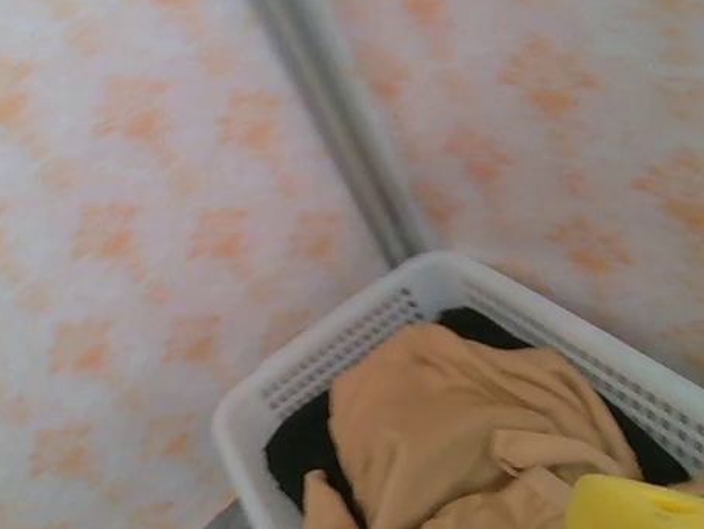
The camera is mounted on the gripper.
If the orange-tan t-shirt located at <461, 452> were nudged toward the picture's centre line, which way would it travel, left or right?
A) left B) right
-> A)
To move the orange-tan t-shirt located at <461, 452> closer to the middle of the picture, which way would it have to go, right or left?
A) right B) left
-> B)
